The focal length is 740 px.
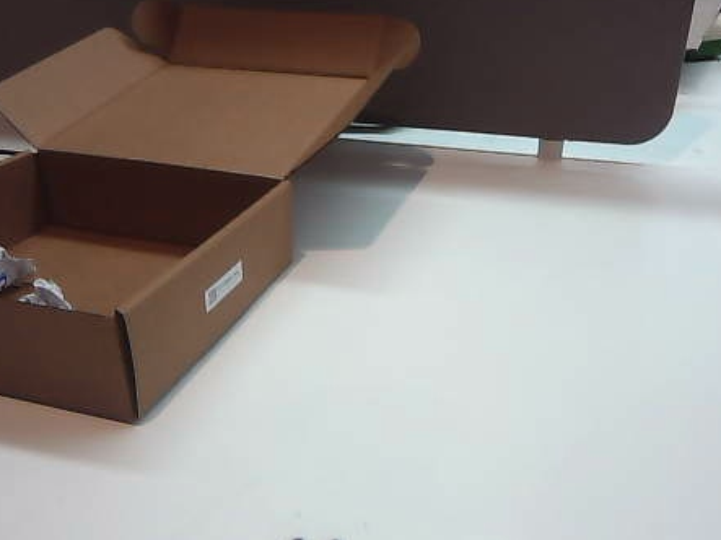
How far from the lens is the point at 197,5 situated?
2.259ft

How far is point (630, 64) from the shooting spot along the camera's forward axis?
0.64m

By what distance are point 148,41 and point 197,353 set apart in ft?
1.27

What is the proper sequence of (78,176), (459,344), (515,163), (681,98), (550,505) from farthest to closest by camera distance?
(681,98), (515,163), (78,176), (459,344), (550,505)

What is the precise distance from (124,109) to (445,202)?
10.53 inches

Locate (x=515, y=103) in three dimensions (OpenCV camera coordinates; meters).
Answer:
(0.143, -0.154, 0.681)

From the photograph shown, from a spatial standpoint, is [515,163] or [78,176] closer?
[78,176]

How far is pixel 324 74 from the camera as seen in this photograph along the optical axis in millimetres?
644

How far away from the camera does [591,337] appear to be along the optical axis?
42.8 centimetres

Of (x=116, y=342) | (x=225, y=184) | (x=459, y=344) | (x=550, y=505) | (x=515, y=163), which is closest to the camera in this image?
(x=550, y=505)

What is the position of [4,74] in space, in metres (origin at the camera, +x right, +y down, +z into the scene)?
(-0.393, -0.216, 0.842)

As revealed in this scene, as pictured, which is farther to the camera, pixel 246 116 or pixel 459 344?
pixel 246 116

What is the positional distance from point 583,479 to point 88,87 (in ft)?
1.62

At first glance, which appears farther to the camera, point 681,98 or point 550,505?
point 681,98

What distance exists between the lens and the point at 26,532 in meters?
0.30

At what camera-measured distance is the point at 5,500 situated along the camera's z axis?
0.32 metres

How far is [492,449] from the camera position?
34.3 cm

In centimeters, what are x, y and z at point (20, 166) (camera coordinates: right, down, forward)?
(-24.0, -7.3, 53.8)

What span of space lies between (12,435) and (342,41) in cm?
42.2

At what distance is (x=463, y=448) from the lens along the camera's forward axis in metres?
0.34

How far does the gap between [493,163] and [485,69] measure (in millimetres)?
86

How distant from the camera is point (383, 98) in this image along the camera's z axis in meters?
0.72

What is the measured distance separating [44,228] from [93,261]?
7.7 centimetres
